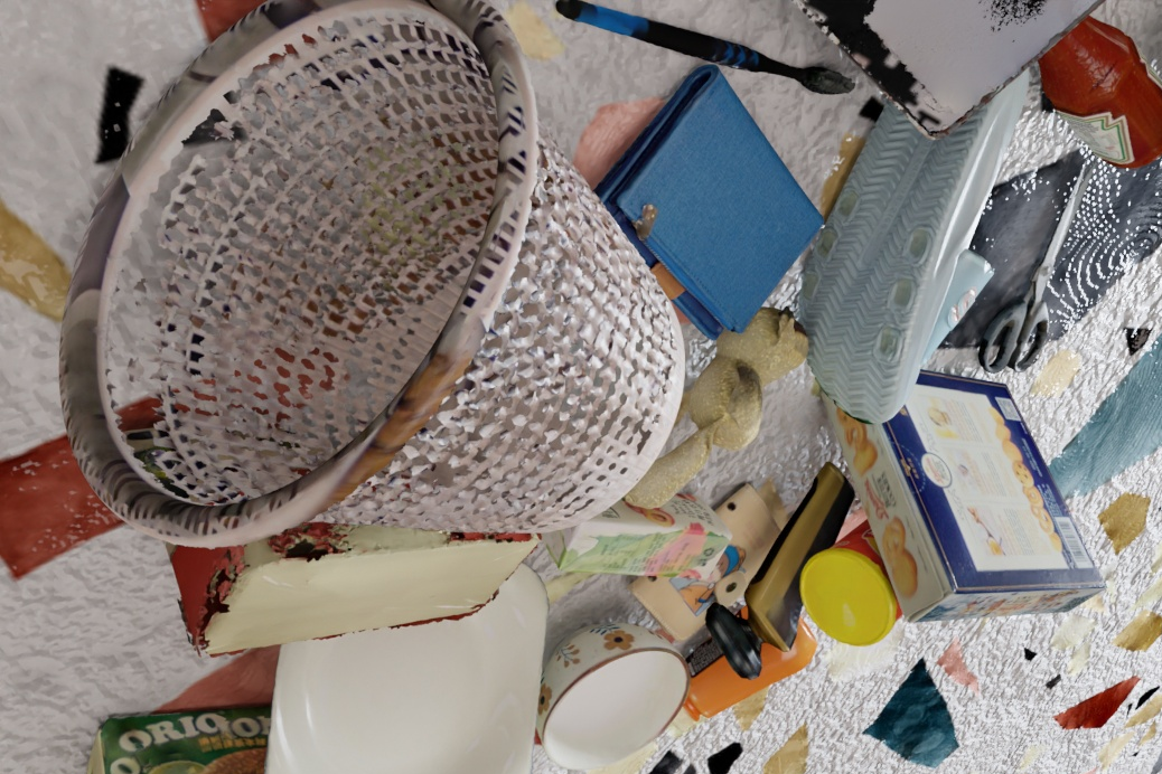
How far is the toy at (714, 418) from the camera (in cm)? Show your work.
Endpoints: (785, 310), (659, 507)
True size: about 14.7 cm
Apparent size = sqrt((785 - 659)^2 + (507 - 310)^2) = 234 px
Focal length: about 1030 px
Depth = focal length * true size / apparent size = 1030 * 14.7 / 234 = 64.7 cm
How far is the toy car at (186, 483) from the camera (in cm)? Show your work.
Endpoints: (122, 432), (251, 497)
True size: about 7.1 cm
Apparent size = sqrt((251 - 122)^2 + (497 - 432)^2) = 144 px
Depth = focal length * true size / apparent size = 1030 * 7.1 / 144 = 50.8 cm
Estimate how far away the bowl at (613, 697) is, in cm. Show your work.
Endpoints: (539, 696), (686, 696)
True size: about 10.4 cm
Apparent size = 686 - 539 = 147 px
Depth = focal length * true size / apparent size = 1030 * 10.4 / 147 = 72.9 cm
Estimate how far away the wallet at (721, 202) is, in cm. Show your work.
Endpoints: (649, 122), (770, 294)
True size: about 11.9 cm
Apparent size = sqrt((770 - 649)^2 + (294 - 122)^2) = 210 px
Depth = focal length * true size / apparent size = 1030 * 11.9 / 210 = 58.4 cm
